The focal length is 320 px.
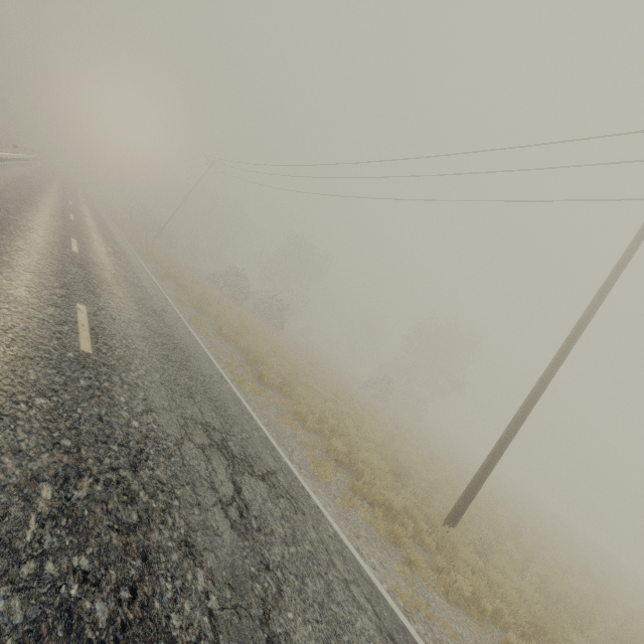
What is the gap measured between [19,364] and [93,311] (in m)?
3.24

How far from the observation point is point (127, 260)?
611 inches

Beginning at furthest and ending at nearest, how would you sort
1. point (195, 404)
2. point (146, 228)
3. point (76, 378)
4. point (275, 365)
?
point (146, 228) → point (275, 365) → point (195, 404) → point (76, 378)

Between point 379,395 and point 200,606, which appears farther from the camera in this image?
point 379,395

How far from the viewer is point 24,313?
16.3 ft

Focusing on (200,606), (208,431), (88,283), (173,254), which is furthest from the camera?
(173,254)

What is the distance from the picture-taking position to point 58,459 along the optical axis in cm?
298

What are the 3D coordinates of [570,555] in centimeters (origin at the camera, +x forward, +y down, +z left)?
(1656, 1203, -1276)

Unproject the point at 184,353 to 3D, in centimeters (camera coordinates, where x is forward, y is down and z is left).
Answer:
(815, 80, 348)

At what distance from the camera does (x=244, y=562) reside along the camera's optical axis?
3234 mm

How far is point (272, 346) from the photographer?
19438 millimetres

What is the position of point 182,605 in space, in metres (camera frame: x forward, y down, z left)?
(2.48, 2.18, 1.07)

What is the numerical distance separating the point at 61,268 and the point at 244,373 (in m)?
5.71

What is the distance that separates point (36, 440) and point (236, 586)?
2.30 metres

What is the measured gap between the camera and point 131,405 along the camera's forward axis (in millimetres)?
4508

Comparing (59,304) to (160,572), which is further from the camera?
(59,304)

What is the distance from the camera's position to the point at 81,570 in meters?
2.27

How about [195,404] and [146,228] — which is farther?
[146,228]

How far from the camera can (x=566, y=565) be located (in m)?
13.3

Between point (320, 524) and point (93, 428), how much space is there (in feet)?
11.3

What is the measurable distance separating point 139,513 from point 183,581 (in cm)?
73
